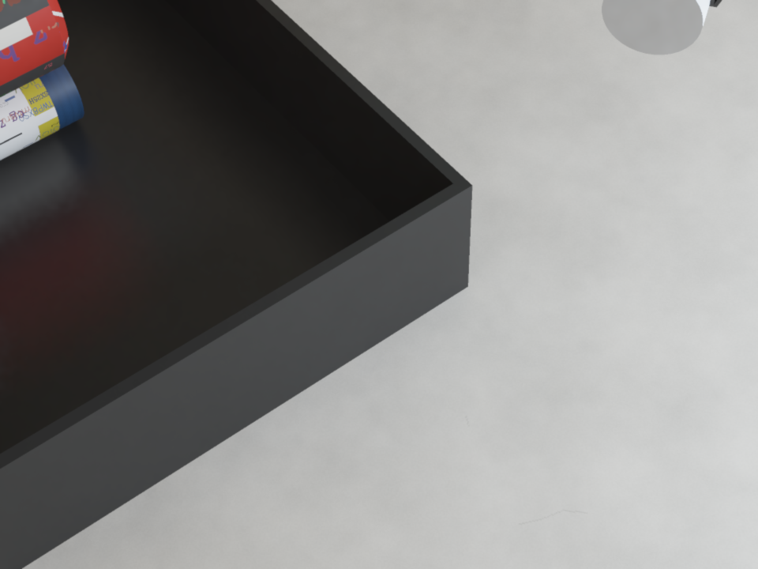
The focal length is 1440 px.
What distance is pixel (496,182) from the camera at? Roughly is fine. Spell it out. Seventy-five centimetres
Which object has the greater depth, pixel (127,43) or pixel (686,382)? Pixel (127,43)
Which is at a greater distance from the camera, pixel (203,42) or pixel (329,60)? Pixel (203,42)
